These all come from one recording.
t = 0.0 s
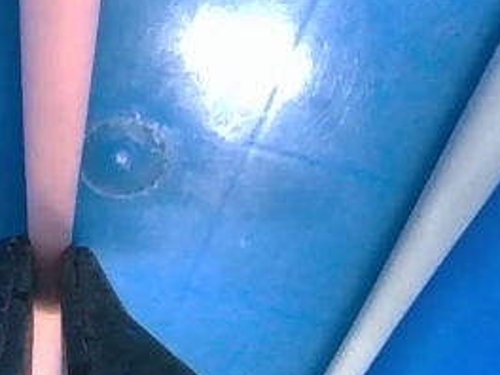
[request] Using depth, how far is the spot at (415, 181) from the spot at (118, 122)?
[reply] 0.05 m
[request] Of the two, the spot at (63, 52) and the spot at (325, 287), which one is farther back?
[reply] the spot at (325, 287)
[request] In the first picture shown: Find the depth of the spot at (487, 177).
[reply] 0.15 m
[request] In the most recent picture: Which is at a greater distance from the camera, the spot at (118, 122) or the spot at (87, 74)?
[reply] the spot at (118, 122)
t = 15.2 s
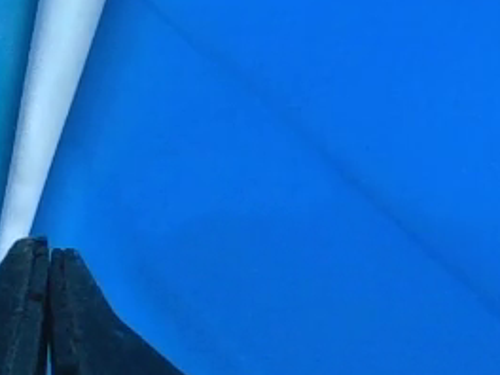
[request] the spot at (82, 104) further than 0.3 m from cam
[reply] no
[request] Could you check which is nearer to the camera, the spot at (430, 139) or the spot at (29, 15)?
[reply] the spot at (430, 139)
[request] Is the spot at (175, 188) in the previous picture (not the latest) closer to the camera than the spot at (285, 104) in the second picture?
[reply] no
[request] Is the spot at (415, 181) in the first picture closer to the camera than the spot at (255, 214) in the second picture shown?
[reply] no
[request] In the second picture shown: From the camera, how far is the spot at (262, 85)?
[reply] 0.12 m
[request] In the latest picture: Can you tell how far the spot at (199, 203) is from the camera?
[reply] 0.14 m
